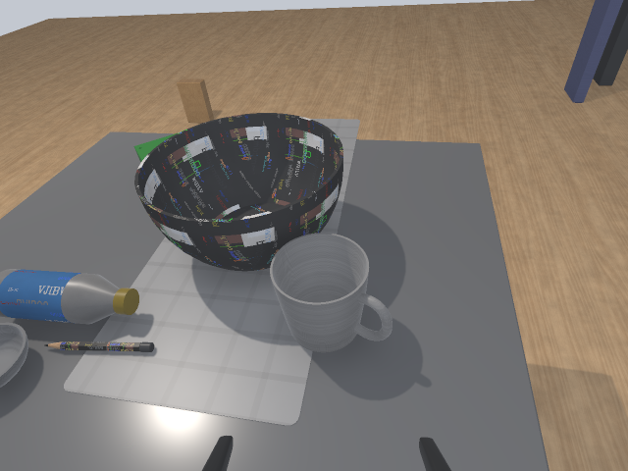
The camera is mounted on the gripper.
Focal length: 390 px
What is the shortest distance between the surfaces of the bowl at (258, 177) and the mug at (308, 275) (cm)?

0.8 cm

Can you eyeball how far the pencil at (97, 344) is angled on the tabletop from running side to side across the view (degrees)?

4 deg

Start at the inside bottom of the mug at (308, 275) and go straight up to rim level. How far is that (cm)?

8.8 cm

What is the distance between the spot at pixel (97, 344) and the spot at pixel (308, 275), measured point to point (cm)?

24.4 cm

